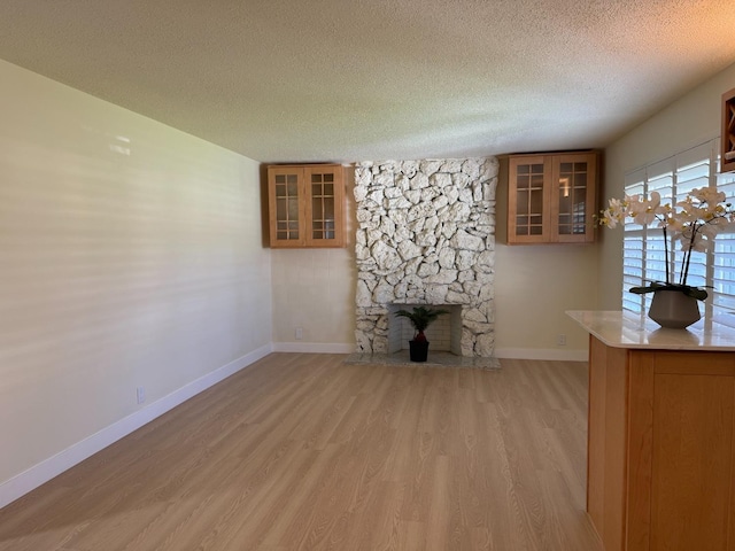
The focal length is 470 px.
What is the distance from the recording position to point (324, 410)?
3998 mm

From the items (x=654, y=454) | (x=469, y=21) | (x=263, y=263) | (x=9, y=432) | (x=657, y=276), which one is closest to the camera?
(x=654, y=454)

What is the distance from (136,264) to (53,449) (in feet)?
4.50

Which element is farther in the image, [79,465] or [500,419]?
[500,419]

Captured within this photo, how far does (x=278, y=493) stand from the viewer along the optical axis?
8.75 feet

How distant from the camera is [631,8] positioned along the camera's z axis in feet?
6.64

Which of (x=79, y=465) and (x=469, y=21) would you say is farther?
(x=79, y=465)

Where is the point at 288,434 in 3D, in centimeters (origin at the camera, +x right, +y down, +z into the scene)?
(-58, 117, 349)

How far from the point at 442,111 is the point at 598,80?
1.07 m

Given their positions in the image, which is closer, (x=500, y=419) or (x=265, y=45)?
(x=265, y=45)

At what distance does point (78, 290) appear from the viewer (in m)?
3.08

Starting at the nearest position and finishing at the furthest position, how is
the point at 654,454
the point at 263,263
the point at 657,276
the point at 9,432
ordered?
1. the point at 654,454
2. the point at 9,432
3. the point at 657,276
4. the point at 263,263

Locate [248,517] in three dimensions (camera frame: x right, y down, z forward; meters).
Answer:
(-0.61, 1.24, 2.43)

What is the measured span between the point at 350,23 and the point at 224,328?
3.61 m

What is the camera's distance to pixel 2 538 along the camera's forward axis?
7.41ft

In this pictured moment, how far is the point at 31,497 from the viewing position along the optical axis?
264cm

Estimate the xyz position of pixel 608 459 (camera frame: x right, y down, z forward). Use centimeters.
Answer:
(105, 80, 206)

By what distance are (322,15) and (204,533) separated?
8.12ft

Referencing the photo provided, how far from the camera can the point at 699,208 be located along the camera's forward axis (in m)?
2.01

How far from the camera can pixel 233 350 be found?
5.21 metres

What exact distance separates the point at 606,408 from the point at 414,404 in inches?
86.4

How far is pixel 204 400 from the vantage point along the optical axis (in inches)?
168

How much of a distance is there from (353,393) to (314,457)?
1360 mm
